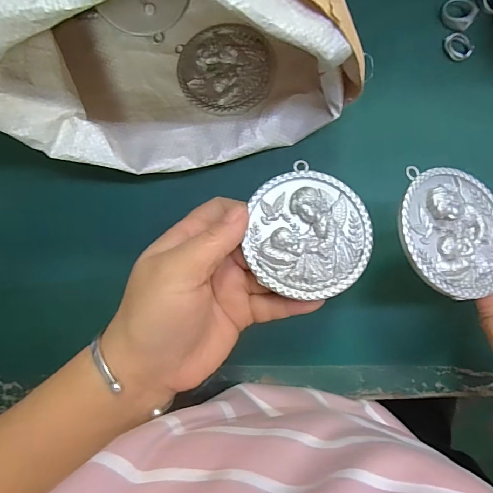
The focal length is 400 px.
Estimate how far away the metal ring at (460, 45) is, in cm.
32.6
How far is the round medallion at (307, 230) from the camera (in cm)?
22.9
